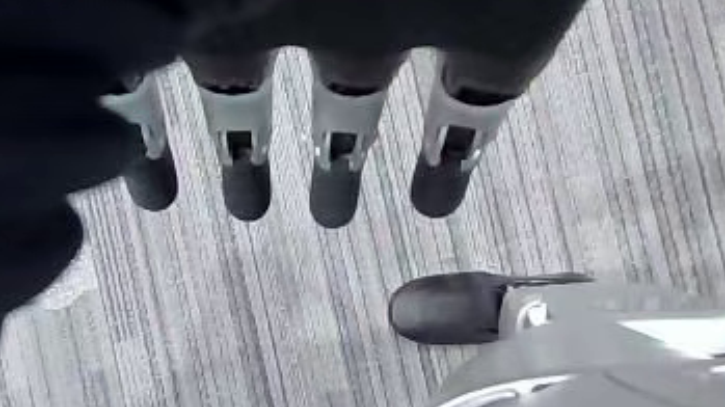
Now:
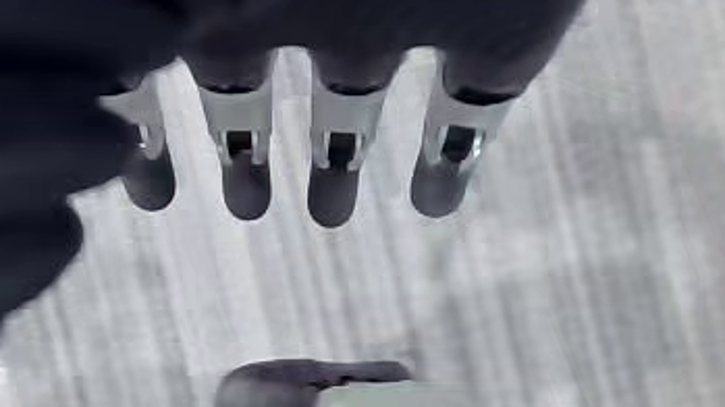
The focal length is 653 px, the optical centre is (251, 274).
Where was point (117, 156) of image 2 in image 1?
on the gripper
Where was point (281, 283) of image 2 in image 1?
hidden
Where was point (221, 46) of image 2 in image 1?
on the gripper
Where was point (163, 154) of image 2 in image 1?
on the gripper
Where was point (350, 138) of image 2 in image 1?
on the gripper
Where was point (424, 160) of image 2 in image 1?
on the gripper
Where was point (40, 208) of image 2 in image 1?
on the gripper
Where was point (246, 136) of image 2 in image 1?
on the gripper
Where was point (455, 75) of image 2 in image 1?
on the gripper
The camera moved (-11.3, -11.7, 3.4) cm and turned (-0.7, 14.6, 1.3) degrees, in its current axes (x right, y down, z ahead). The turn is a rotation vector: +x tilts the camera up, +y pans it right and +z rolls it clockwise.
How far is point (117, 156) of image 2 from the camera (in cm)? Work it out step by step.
In image 1: it moves with the camera, so can't triangulate
Estimated depth ~ 6.7 cm
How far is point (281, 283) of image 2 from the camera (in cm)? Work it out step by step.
In image 1: hidden, so can't triangulate
Estimated depth ~ 60.4 cm
